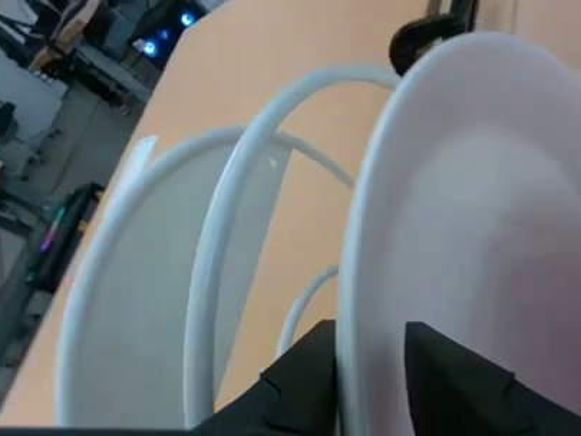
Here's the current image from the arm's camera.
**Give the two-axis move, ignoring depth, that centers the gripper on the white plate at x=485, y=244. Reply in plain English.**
The alignment correction needed for the white plate at x=485, y=244 in the gripper frame is 4 cm to the right and 1 cm up.

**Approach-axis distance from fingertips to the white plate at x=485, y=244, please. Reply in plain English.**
The along-axis distance from the fingertips to the white plate at x=485, y=244 works out to 6 cm.

